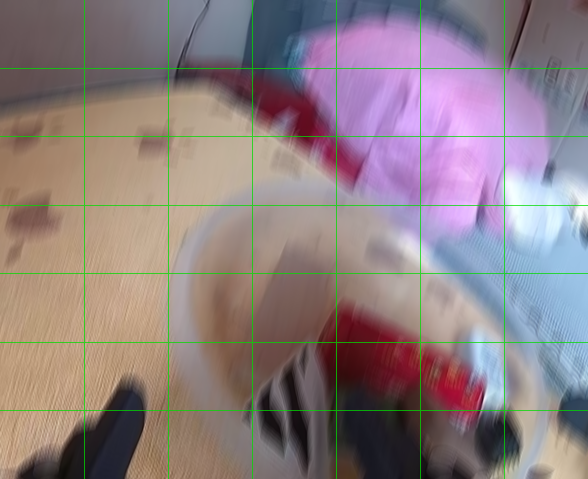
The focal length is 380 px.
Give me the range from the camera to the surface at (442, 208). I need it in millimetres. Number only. 1036
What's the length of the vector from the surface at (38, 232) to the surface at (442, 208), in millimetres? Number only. 1031
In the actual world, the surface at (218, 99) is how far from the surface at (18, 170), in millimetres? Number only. 276
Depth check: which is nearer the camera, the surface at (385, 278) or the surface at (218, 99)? surface at (385, 278)
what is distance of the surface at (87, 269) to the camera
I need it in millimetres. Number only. 186
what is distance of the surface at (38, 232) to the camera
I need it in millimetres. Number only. 195
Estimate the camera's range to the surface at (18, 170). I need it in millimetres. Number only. 236
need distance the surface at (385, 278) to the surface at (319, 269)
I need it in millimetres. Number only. 51
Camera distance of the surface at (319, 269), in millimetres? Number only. 243
